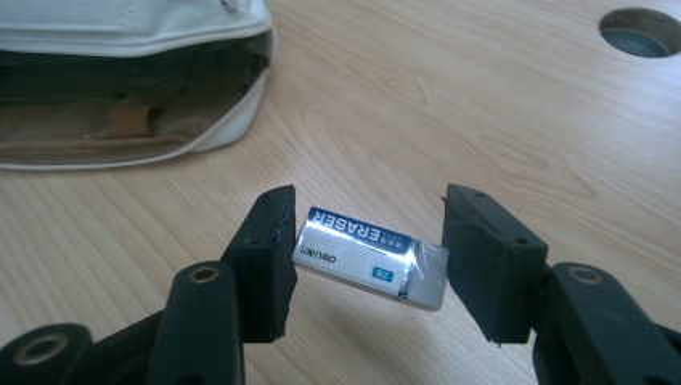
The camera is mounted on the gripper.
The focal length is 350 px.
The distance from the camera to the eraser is 8.1 cm.
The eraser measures 1.5 cm across.
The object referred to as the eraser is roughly 3.6 cm long.
